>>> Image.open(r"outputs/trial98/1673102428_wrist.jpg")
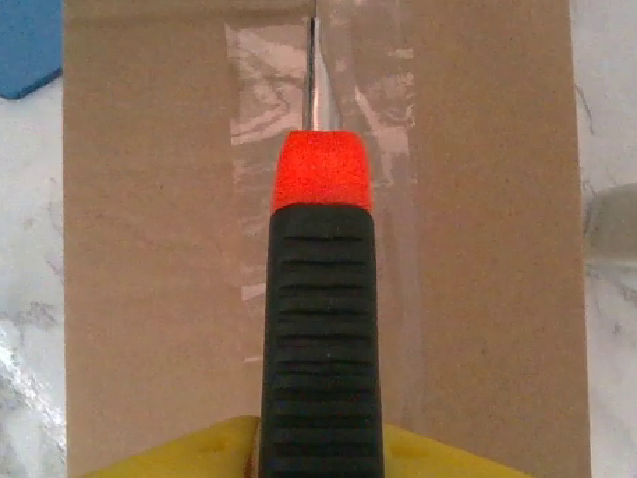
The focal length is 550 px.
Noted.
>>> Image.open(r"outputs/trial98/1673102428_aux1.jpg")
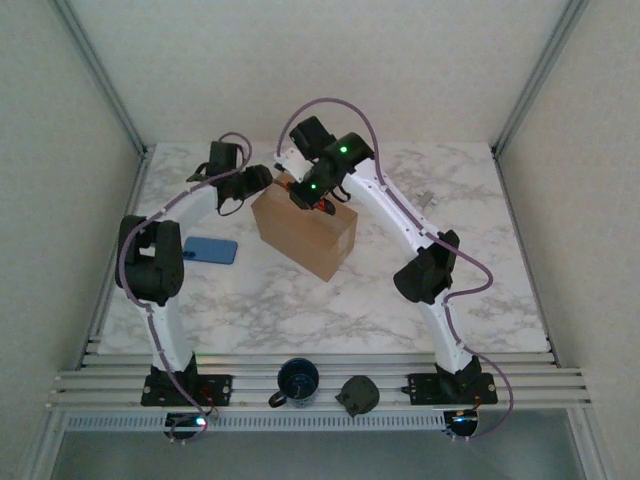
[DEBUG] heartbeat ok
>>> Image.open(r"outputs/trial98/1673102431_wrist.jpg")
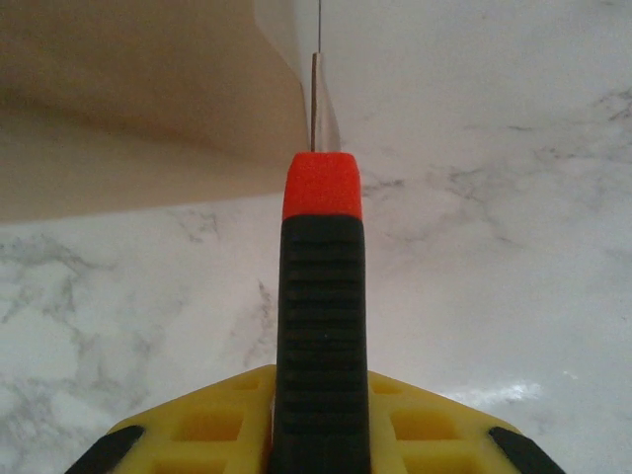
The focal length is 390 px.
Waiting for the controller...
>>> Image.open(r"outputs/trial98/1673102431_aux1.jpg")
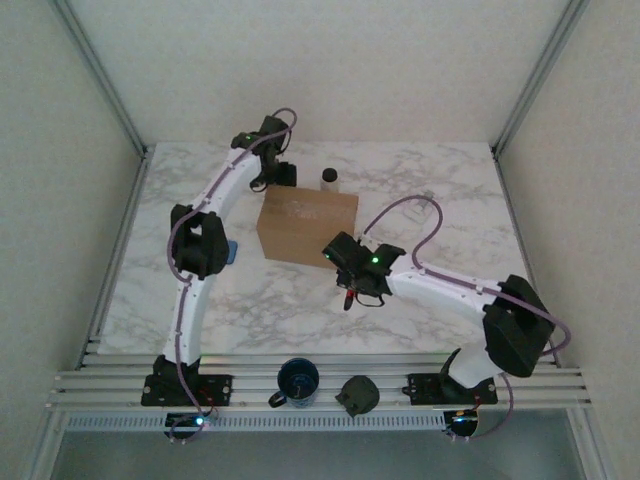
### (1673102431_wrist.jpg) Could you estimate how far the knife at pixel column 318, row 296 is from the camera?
~63 mm

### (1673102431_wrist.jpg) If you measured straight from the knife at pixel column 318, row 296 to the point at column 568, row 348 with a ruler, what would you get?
~142 mm

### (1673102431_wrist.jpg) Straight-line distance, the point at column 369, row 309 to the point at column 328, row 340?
~114 mm

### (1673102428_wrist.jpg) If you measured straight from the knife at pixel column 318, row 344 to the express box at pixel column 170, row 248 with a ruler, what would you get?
~86 mm

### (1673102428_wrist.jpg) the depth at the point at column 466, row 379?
~139 mm

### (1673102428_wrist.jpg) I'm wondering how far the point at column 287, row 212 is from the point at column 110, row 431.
~100 mm

